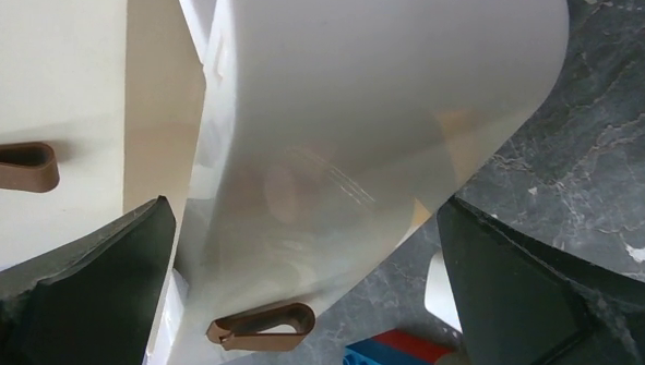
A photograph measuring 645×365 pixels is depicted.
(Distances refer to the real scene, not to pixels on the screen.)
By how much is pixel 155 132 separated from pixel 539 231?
0.560ft

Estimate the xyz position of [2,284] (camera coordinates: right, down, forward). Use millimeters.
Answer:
(-55, 18, 80)

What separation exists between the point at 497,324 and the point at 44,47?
0.484 ft

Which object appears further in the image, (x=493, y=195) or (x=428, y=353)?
(x=428, y=353)

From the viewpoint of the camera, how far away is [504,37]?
8.9 cm

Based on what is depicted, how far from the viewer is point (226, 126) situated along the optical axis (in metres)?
0.08

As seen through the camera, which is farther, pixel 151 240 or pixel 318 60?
pixel 151 240

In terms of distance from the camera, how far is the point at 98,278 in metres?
0.10

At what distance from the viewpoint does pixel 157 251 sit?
13.4cm

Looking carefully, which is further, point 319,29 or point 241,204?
point 241,204

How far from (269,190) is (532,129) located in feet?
0.48

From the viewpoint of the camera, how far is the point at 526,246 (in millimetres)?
102

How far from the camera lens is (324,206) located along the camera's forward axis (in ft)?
0.37

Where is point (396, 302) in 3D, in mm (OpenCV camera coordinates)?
(47, 77, 309)

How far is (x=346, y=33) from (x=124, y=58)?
0.11m

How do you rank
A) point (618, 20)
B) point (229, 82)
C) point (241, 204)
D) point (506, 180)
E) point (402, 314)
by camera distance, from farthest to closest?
1. point (402, 314)
2. point (506, 180)
3. point (618, 20)
4. point (241, 204)
5. point (229, 82)

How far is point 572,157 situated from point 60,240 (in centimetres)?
25.7

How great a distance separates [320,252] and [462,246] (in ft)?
0.13

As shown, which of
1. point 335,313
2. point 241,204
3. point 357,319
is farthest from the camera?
point 335,313

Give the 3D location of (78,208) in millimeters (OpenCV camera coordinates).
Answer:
(-122, 13, 232)

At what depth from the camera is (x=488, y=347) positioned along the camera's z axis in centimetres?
11.4

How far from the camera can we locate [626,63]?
16.2 centimetres

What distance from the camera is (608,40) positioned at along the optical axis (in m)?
0.17
